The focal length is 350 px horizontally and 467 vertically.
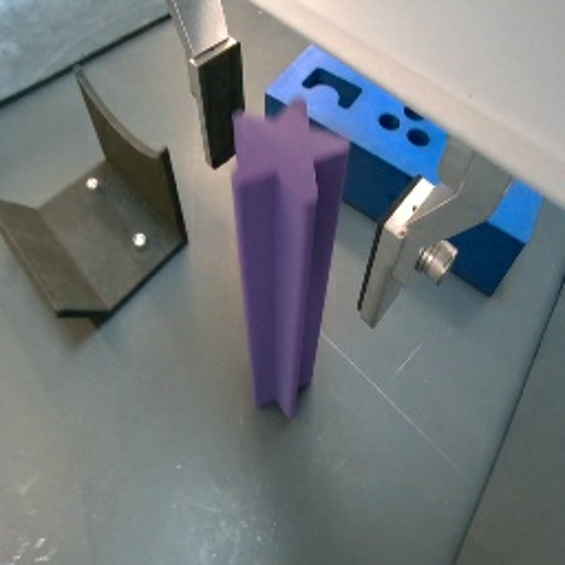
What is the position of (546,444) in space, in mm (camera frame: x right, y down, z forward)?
(156, 71, 198)

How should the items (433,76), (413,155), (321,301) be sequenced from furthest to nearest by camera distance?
(413,155) → (321,301) → (433,76)

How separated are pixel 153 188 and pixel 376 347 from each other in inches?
7.76

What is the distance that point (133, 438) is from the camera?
0.223 meters

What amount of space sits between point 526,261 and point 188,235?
0.952ft

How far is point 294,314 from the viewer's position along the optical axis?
0.490 feet

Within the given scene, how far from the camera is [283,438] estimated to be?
0.224 meters

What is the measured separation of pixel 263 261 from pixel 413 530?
0.513ft

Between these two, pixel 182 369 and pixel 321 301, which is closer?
pixel 321 301

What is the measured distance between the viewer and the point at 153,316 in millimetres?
264

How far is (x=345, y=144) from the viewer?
12.0 centimetres

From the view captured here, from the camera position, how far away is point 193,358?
0.814 feet

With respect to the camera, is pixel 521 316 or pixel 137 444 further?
pixel 521 316

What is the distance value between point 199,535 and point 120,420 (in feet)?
0.256

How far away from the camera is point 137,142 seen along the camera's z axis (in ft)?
0.863

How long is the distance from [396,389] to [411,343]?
3.2 cm

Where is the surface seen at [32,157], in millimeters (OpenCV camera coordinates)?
(-248, -95, 346)

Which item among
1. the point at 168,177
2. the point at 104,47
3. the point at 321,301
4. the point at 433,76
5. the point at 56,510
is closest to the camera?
the point at 433,76

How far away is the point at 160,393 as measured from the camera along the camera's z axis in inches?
9.29

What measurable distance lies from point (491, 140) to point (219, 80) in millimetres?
101

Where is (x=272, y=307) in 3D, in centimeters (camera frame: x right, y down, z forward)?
(-0.2, 0.9, 16.3)

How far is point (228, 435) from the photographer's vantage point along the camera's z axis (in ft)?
0.735

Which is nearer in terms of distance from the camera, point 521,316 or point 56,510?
point 56,510
